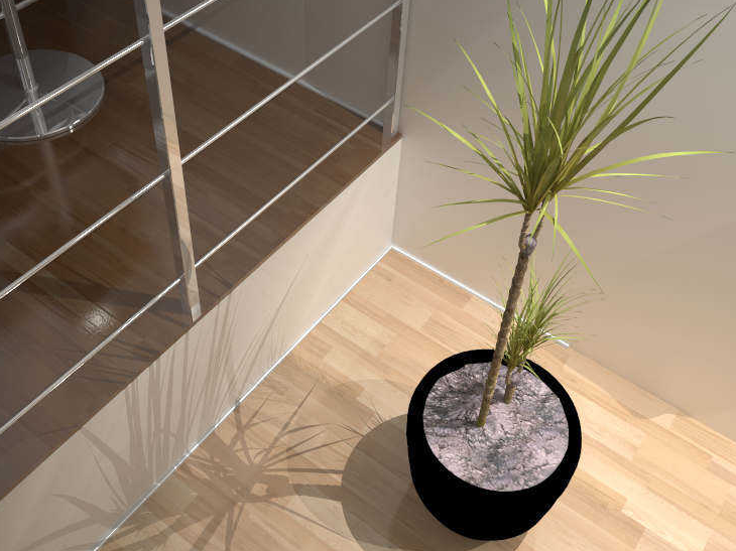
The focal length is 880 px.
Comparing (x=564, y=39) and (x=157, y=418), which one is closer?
(x=564, y=39)

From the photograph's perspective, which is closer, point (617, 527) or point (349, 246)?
point (617, 527)

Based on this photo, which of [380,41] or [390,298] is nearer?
[380,41]

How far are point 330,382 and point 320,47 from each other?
0.90 metres

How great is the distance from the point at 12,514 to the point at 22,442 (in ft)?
0.43

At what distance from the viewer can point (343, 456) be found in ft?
7.38

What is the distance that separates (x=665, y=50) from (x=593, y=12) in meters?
0.17

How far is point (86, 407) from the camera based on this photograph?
5.86ft

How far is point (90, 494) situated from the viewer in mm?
1936

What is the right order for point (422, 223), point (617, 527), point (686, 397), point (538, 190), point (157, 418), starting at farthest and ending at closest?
point (422, 223) > point (686, 397) > point (617, 527) > point (157, 418) > point (538, 190)

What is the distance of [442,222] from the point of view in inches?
98.0

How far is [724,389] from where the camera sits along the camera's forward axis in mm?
2231

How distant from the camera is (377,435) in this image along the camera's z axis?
2.29 m

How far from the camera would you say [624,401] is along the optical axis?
2390mm

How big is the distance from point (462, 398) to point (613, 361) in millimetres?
622

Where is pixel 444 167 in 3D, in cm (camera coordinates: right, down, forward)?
(20, -29, 234)

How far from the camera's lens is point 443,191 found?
241cm

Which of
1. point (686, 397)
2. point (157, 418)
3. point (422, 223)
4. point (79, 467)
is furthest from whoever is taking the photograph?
point (422, 223)

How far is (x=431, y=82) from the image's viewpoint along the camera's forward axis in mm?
2171

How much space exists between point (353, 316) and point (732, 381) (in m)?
1.00

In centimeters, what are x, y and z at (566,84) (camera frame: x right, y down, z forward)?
(26, -25, 114)

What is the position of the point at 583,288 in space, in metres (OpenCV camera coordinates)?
(0.56, 0.03, 2.31)

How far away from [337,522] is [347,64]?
3.77 ft
